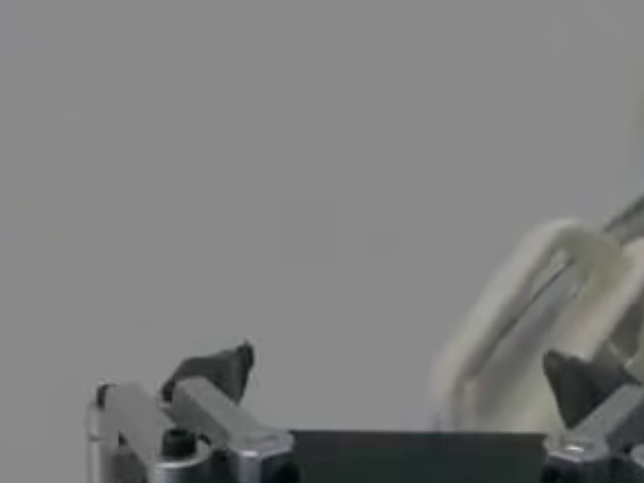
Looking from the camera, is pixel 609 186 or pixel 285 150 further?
pixel 609 186

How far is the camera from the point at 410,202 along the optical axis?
643mm

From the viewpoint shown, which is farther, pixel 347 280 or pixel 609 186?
pixel 609 186

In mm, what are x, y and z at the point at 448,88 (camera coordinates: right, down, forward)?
(116, -140, 662)

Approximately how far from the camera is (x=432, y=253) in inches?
25.31

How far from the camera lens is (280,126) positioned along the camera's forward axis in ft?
2.031

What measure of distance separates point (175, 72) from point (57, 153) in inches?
4.40

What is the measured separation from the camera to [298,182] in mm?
620

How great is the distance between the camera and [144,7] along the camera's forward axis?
60.0cm

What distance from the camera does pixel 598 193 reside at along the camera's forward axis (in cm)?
68.4

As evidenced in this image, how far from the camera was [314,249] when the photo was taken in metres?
0.619

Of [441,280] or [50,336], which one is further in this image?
[441,280]

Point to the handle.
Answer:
(548, 294)

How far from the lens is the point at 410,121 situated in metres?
0.650

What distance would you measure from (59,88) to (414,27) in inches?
12.19

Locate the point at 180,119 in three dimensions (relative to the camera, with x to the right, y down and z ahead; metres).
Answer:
(-0.114, -0.099, 0.601)

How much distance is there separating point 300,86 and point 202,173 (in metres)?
0.112

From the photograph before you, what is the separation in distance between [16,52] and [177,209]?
173 millimetres
